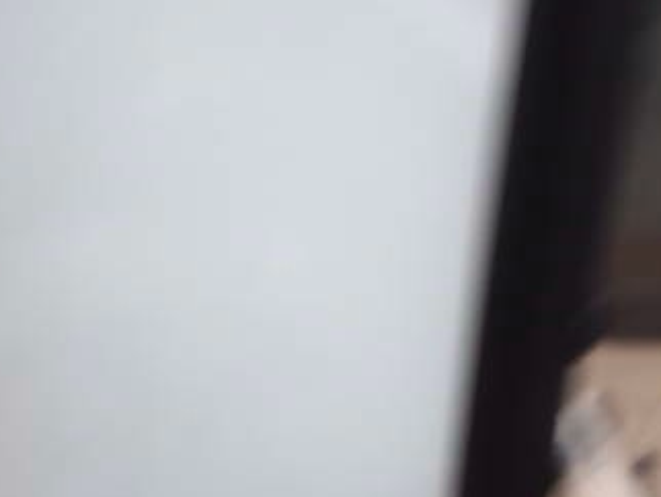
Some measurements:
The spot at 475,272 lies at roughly 13.3 in from the camera.
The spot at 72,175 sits 12.7 in from the camera.
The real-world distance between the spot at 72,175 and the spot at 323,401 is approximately 5.0 in.
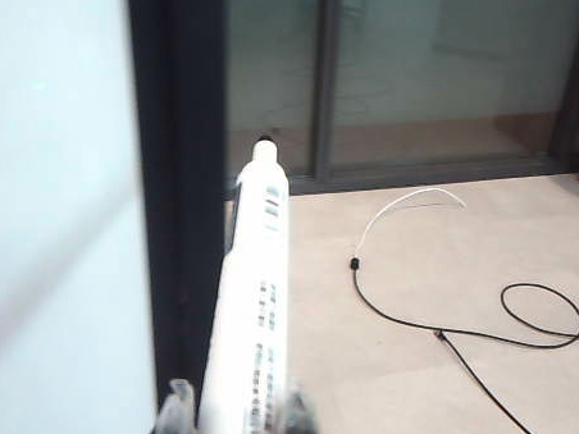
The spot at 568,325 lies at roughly 65.9 in from the camera.
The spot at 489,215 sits 86.5 in from the camera.
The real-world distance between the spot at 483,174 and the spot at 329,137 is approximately 28.5 in.
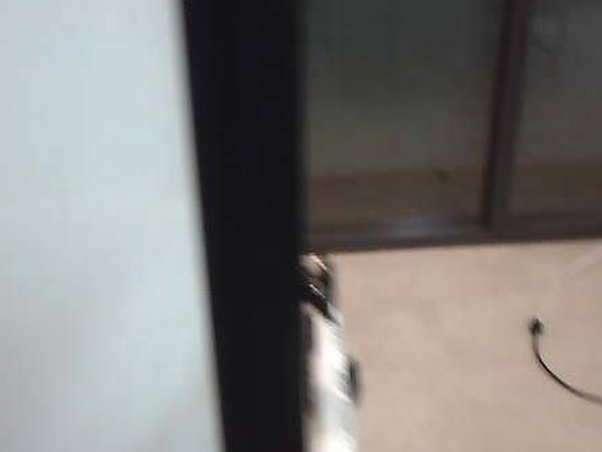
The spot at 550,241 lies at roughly 83.0 in from the camera.
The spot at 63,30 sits 7.4 in from the camera.
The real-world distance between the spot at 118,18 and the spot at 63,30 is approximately 0.7 in.
